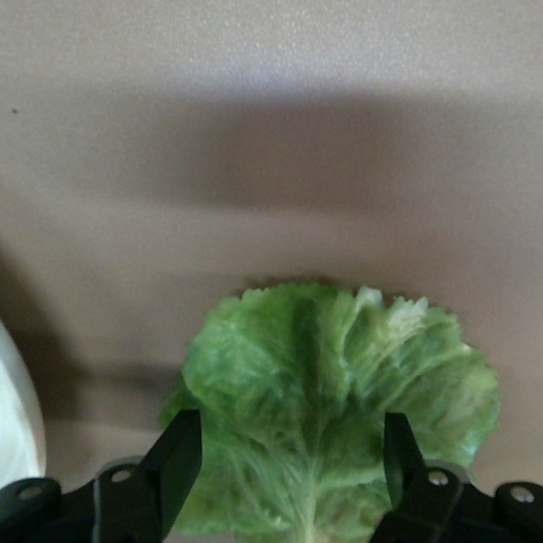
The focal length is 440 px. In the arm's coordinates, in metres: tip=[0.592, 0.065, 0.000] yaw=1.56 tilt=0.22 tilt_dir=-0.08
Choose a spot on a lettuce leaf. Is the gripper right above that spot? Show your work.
Lettuce leaf: pixel (332, 406)
Going straight down, the gripper lands at: (295, 432)
Error right in the picture ≈ 0.013 m
Error up in the picture ≈ 0.017 m
Picture right, in the arm's axes = (cos(yaw), sin(yaw)) = (cos(1.56), sin(1.56)) = (0.011, 1.000)
Picture up, in the arm's axes = (-sin(yaw), cos(yaw)) = (-1.000, 0.011)
Move = error right · picture right + error up · picture up = 0.013 · (0.011, 1.000) + 0.017 · (-1.000, 0.011) = (-0.017, 0.013) m
Target = tip + move = (0.592, 0.065) + (-0.017, 0.013) = (0.575, 0.078) m
Distance to move = √((-0.017)² + 0.013²) = 0.021 m
Lined up (within 0.02 m)? 0.021 ≥ 0.02, so no
